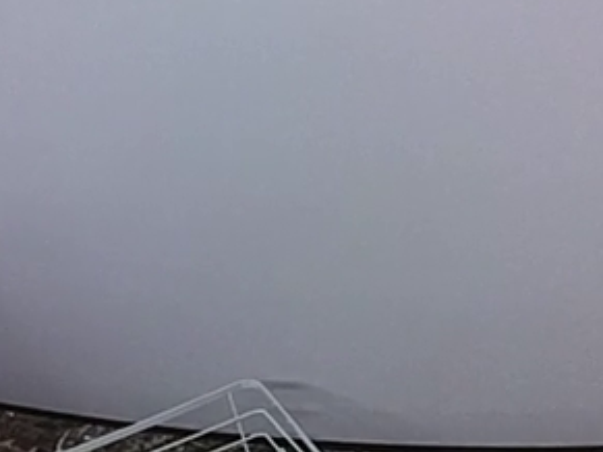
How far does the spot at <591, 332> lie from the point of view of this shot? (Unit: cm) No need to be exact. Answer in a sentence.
In this image, the depth of the spot at <591, 332> is roughly 68 cm.

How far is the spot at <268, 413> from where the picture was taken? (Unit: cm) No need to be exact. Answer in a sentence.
The z-distance from the camera to the spot at <268, 413> is 85 cm.

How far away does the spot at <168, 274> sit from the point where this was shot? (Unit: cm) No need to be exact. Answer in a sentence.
The range from the camera to the spot at <168, 274> is 82 cm.

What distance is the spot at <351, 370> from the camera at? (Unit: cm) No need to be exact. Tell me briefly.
The spot at <351, 370> sits 79 cm from the camera.

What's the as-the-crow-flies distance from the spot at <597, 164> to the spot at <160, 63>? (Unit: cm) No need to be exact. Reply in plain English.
Straight-line distance, the spot at <597, 164> to the spot at <160, 63>: 44 cm.

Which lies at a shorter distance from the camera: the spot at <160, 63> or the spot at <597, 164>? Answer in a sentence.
Looking at the spot at <160, 63> and the spot at <597, 164>, the camera sits closer to the spot at <597, 164>.

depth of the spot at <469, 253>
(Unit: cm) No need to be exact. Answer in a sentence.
In camera coordinates, the spot at <469, 253> has a depth of 69 cm.

